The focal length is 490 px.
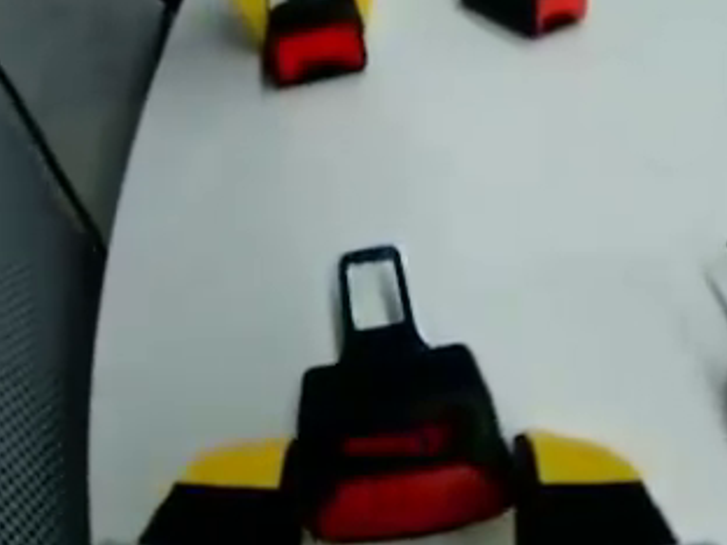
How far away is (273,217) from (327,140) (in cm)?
4.8

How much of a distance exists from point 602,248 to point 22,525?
8.65 inches

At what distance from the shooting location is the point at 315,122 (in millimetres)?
222

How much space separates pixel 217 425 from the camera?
14.3 cm

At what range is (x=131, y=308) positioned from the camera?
0.173m

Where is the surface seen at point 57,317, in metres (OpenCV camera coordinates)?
(-0.124, 0.021, 0.171)

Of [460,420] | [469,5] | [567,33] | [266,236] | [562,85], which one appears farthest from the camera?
[469,5]

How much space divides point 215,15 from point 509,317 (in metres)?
0.315

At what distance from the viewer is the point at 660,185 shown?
0.566 ft

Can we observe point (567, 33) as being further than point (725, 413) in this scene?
Yes

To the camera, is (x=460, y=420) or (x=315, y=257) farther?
(x=315, y=257)

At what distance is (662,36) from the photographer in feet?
0.790

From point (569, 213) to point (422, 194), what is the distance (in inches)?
2.24

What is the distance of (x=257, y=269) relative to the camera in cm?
17.6

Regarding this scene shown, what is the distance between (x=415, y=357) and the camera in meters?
0.132

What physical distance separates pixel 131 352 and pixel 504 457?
0.129m

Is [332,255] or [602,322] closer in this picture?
[602,322]

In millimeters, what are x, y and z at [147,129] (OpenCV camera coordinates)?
(-119, -76, 243)

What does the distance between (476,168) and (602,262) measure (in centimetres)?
6.4

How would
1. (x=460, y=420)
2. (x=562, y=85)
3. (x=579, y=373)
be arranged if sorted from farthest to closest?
(x=562, y=85)
(x=579, y=373)
(x=460, y=420)

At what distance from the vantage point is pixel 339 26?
22.1cm

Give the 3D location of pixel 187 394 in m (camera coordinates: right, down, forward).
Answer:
(-0.057, 0.041, 0.150)

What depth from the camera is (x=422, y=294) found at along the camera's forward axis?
0.526ft
